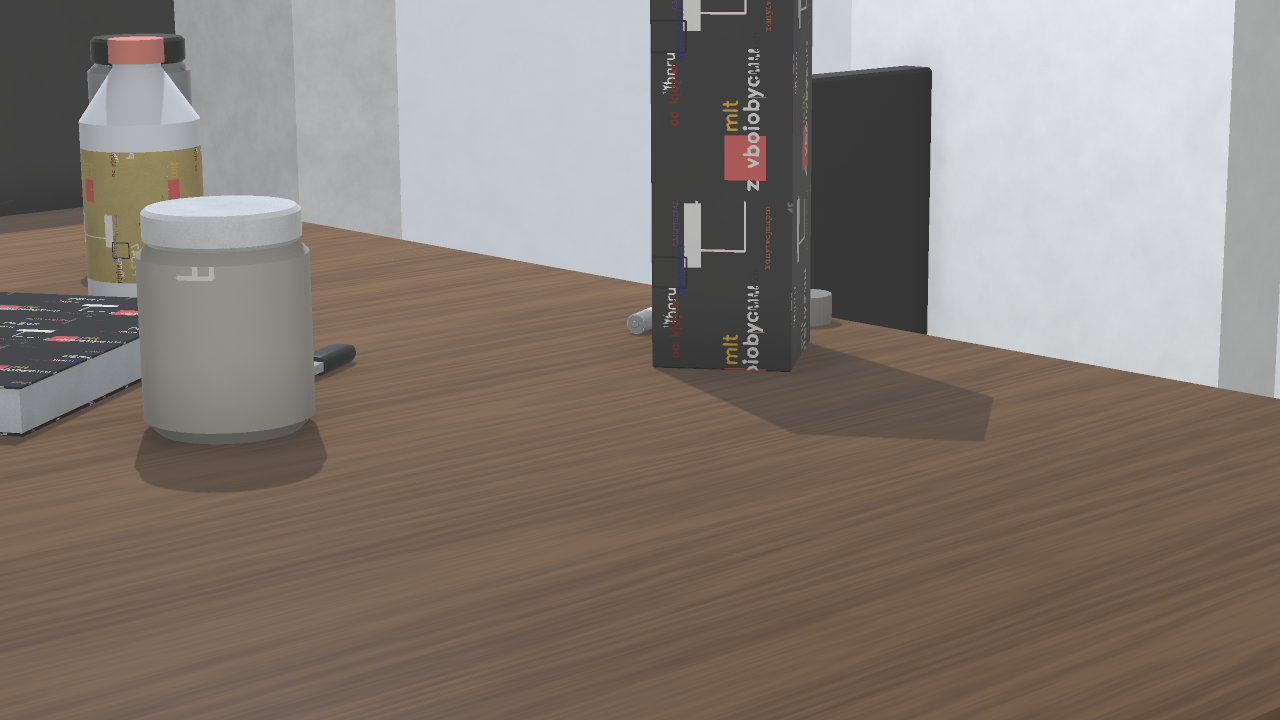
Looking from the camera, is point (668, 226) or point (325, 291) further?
point (325, 291)

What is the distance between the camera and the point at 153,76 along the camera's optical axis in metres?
1.270

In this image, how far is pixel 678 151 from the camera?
109.7cm

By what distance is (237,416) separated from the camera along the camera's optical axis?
97.0cm

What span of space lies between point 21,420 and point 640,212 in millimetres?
3830

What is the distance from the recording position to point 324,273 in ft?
4.555

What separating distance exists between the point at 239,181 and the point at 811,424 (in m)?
2.611

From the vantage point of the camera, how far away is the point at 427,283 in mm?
1352

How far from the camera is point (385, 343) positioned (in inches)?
46.56

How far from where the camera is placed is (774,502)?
88.2cm

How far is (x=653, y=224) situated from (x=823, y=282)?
60.35 inches

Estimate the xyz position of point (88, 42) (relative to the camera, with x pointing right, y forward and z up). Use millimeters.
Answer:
(-390, 1653, 225)

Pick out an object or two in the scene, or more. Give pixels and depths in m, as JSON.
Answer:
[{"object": "USB stick", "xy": [332, 358], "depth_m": 1.112}, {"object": "bottle", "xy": [133, 159], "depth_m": 1.258}]

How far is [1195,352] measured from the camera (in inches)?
97.99

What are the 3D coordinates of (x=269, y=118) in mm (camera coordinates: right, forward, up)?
(-543, 3426, 354)

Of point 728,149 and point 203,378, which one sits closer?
point 203,378

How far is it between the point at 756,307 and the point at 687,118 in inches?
3.73
